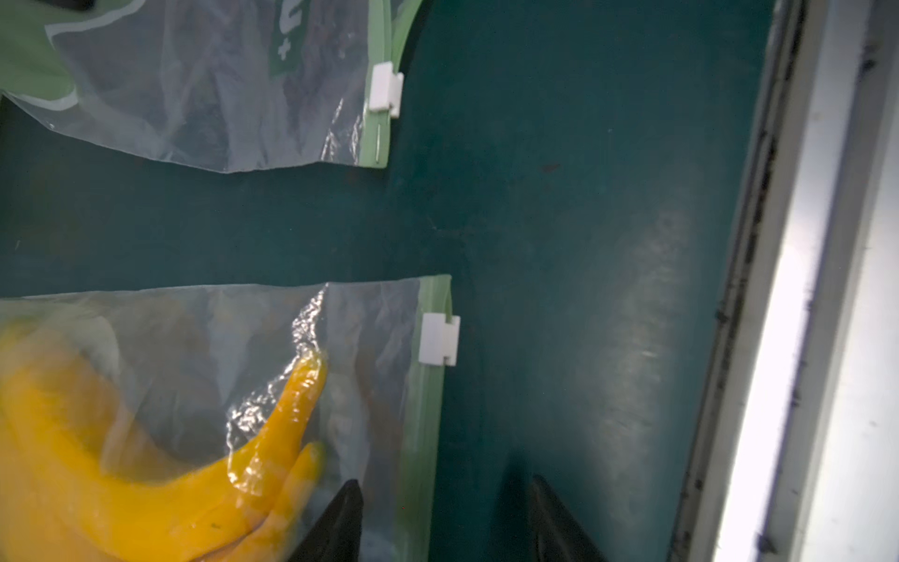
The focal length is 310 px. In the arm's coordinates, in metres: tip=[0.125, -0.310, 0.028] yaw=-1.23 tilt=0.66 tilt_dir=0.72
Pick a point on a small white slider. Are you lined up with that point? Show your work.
Small white slider: at (439, 338)
Spot straight below the gripper: (459, 448)
Error right in the image ≈ -0.007 m
Error up in the image ≈ 0.037 m
Image right, in the arm's axes = (cos(yaw), sin(yaw)) = (cos(-1.23), sin(-1.23)) = (0.334, -0.942)
Image up, in the arm's axes = (-sin(yaw), cos(yaw)) = (0.942, 0.334)
Move = error right × image right + error up × image up = -0.007 × (0.334, -0.942) + 0.037 × (0.942, 0.334) = (0.033, 0.019) m
New position = tip + move = (0.125, -0.310) + (0.033, 0.019) = (0.158, -0.291) m
Length of the move = √(0.033² + 0.019²) = 0.038 m
Lined up (within 0.02 m)? 0.038 ≥ 0.02, so no
